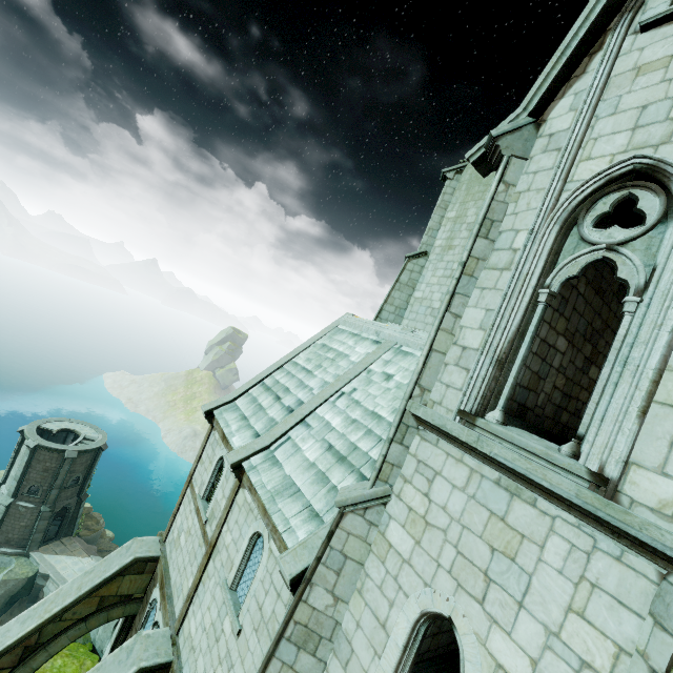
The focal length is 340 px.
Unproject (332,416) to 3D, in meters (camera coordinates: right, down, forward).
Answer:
(-0.11, 2.48, 10.36)

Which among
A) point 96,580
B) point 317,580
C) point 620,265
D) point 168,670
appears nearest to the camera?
point 620,265

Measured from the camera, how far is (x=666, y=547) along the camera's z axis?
309 cm

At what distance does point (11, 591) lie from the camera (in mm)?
28625

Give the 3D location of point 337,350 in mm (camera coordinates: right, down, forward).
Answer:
(21, 574, 13617)

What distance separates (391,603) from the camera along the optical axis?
205 inches

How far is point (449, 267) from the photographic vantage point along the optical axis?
46.7 feet

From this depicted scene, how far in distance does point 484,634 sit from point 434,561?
37.0 inches

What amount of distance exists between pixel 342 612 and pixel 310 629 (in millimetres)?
644

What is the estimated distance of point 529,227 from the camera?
5.37 metres

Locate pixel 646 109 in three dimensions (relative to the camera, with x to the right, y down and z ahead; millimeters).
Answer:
(4328, -3167, 4703)

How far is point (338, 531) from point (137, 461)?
76835mm

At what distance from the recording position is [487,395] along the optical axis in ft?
16.7

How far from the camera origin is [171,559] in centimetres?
1245

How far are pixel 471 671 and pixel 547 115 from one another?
8.44m

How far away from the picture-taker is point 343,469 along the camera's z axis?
8.52 meters

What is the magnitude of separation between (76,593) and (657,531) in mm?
16518

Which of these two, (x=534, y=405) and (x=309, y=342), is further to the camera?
(x=309, y=342)

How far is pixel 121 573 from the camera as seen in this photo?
1235 cm

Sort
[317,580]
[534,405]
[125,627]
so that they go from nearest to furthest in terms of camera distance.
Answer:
[317,580], [534,405], [125,627]

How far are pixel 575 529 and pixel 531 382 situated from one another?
12.9 feet

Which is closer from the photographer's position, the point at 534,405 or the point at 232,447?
the point at 534,405

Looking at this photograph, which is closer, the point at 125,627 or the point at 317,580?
the point at 317,580
